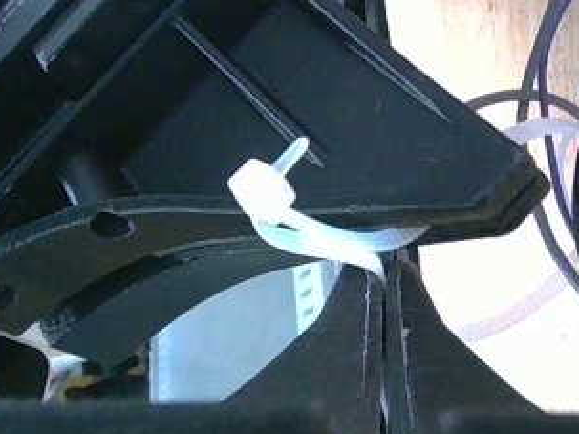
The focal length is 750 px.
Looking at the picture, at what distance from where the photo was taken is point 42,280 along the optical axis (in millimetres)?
166

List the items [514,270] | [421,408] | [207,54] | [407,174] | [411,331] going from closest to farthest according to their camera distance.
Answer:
[421,408]
[411,331]
[407,174]
[207,54]
[514,270]

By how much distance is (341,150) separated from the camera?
0.137 meters

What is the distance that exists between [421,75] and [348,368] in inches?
2.49

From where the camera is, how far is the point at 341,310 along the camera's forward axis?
112 millimetres

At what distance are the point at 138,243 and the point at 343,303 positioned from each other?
0.190ft

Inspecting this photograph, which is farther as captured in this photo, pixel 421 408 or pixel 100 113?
pixel 100 113

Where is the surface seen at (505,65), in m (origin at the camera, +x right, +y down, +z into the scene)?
(0.081, -0.057, 0.273)

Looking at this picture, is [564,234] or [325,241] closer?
[325,241]

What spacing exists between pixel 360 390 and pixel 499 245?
0.657 ft

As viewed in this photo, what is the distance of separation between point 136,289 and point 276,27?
6.5cm

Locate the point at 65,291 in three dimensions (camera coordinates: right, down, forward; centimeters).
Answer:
(-4.7, 1.6, 17.1)

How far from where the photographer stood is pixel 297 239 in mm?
140

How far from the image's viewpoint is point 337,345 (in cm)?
9.8

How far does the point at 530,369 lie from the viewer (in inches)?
9.93

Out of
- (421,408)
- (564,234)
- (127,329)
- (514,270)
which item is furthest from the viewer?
(514,270)

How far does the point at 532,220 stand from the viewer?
253mm

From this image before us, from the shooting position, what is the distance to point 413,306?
114 mm

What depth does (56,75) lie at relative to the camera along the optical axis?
0.159m

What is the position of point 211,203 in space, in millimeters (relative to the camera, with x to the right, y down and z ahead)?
(-14, -3, 145)

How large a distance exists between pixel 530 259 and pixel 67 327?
0.153m

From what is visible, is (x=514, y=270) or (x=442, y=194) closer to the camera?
(x=442, y=194)

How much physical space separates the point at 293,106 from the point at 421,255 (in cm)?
18.7
